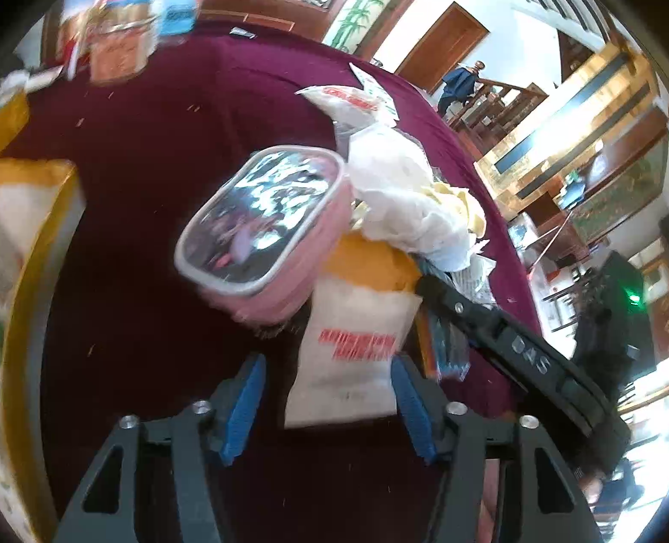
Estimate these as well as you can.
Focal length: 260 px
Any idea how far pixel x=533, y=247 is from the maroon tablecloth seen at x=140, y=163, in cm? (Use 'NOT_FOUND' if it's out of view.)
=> 302.7 cm
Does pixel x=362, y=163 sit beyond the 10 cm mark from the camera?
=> yes
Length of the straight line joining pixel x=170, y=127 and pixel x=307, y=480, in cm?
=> 27.6 cm
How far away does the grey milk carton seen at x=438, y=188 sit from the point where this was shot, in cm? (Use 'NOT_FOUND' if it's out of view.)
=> NOT_FOUND
